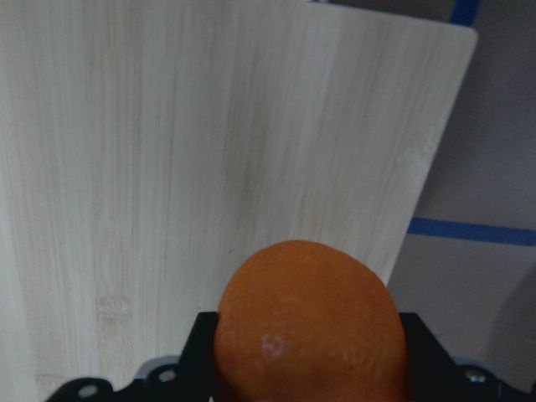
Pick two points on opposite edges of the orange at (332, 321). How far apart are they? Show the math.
Physical size ≈ 6.4 cm
Opposite edges: (219, 321), (399, 321)
Size in the image = 399 − 219 = 180 px
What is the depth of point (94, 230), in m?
0.189
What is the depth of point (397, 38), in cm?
15.4
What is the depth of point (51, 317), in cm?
21.3
